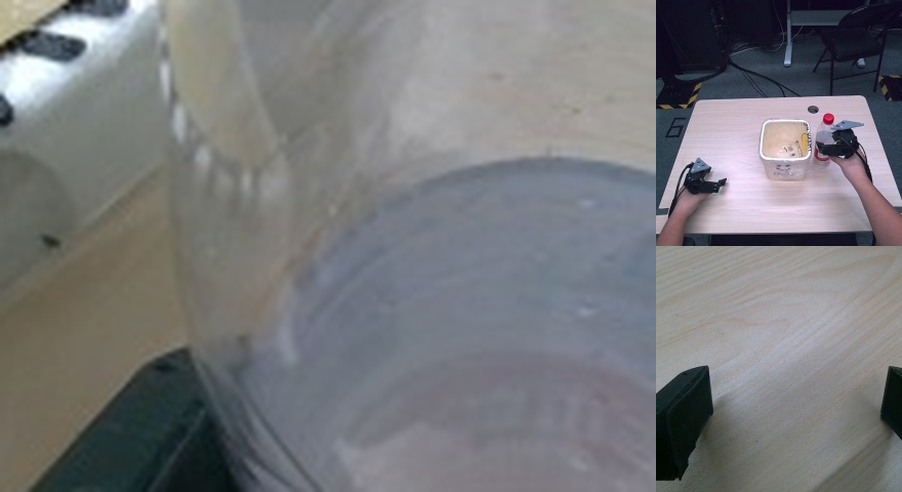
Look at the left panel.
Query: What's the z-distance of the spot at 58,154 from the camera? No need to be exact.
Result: About 97 mm.
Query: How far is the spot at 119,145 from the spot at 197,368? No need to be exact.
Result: About 25 mm.
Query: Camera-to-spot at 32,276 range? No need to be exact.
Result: About 101 mm.
